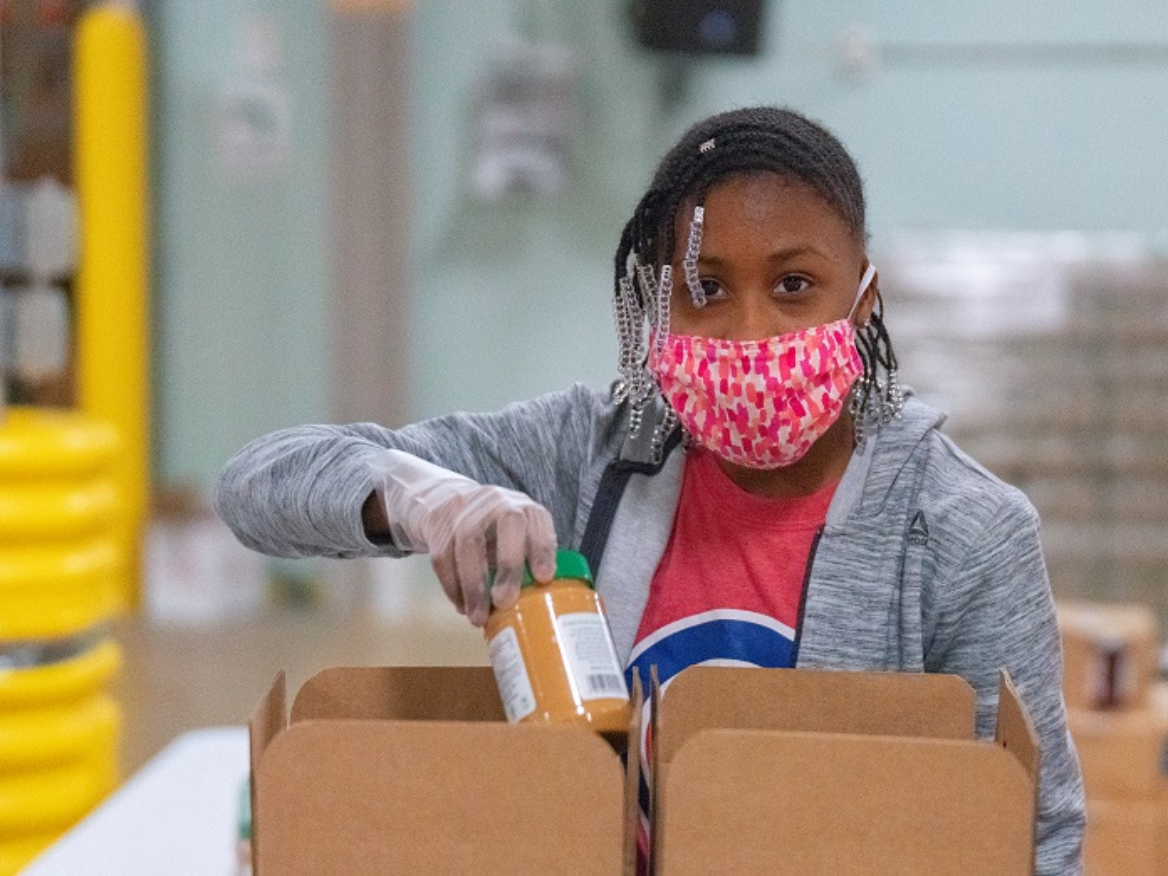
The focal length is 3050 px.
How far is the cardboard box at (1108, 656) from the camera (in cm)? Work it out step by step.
Opposite edges: (1108, 604), (1108, 712)
Physical span ≈ 28.2 cm
Span in pixels = 712 - 604 = 108 px
Depth = focal length · physical span / span in pixels = 3050 · 28.2 / 108 = 796.4 cm
